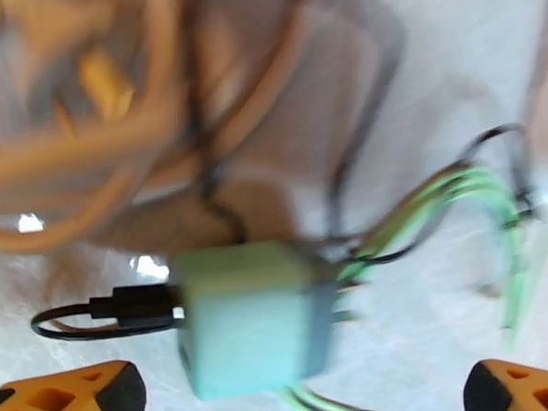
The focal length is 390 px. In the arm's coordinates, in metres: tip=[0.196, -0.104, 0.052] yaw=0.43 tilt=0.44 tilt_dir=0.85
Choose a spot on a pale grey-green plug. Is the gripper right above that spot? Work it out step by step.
Pale grey-green plug: pixel (254, 331)
Spot straight below the gripper: (289, 352)
Offset right in the image: about -0.010 m
Offset up in the image: about 0.010 m
Image right, in the arm's axes = (cos(yaw), sin(yaw)) = (cos(0.43), sin(0.43)) = (0.909, 0.417)
Image up, in the arm's axes = (-sin(yaw), cos(yaw)) = (-0.417, 0.909)
Move = offset right * image right + offset up * image up = -0.010 * (0.909, 0.417) + 0.010 * (-0.417, 0.909) = (-0.013, 0.005) m
New position = tip + move = (0.196, -0.104) + (-0.013, 0.005) = (0.183, -0.099) m
Distance to move = sqrt((-0.013)^2 + 0.005^2) = 0.014 m
Lined up (within 0.02 m)? 0.014 < 0.02, so yes
